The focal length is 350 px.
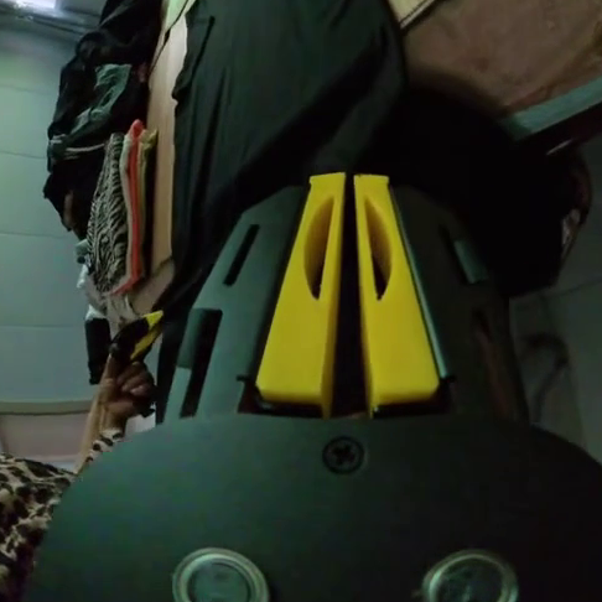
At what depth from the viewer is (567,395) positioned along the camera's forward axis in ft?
2.42

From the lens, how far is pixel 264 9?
44.9 centimetres

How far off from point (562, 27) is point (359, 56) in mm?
214

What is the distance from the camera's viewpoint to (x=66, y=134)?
140.1 cm

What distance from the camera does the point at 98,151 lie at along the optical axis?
135.2cm

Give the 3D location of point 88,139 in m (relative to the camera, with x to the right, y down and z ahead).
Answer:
(-1.019, -0.658, 1.333)

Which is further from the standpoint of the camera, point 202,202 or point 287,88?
point 202,202

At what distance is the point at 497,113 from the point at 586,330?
69.8cm

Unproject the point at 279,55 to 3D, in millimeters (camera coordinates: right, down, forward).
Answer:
(-43, -343, 407)

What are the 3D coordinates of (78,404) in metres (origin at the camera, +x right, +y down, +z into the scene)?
(-1.745, 0.918, 2.485)

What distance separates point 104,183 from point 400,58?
3.893ft

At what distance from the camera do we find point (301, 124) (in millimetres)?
380

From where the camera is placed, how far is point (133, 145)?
3.346 ft

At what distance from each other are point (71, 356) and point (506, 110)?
3.12m

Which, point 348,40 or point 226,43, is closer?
point 348,40

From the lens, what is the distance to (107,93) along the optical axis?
123.7 centimetres

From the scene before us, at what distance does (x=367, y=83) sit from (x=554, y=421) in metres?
0.96

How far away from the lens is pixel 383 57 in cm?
27.5

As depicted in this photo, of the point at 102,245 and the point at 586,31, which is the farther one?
the point at 102,245

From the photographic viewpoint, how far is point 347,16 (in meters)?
0.30

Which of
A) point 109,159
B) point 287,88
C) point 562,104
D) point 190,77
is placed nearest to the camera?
point 562,104

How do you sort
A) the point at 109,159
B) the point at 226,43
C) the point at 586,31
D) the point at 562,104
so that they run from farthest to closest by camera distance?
the point at 109,159, the point at 226,43, the point at 562,104, the point at 586,31

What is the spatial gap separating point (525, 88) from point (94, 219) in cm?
138.4
